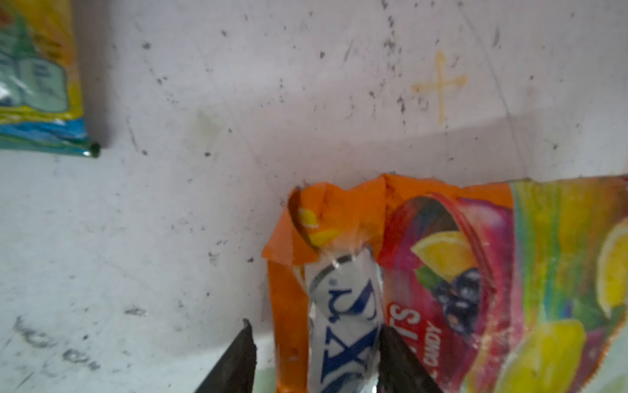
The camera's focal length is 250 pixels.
What depth would a depth sensor at the camera report for the orange-red fruit packet at pixel x=508, y=272? Give it in inches. 3.1
How much distance separates the camera from the point at x=108, y=244? Give it in inches. 3.6
The orange-red fruit packet at pixel x=508, y=272 is how far from the point at x=423, y=241? Give it in inches. 1.0
Checking: how far is the point at x=167, y=236 from the point at x=514, y=258? Give it in inches. 4.7
